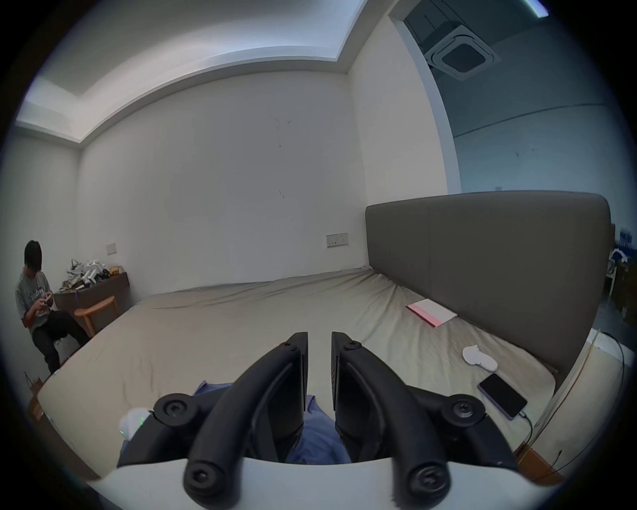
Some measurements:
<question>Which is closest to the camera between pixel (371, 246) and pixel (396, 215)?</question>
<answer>Pixel (396, 215).</answer>
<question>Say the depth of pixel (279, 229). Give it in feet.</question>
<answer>4.5 feet.</answer>
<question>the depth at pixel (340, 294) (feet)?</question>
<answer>3.5 feet.</answer>
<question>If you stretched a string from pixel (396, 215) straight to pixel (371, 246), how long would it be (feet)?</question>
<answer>1.4 feet.</answer>
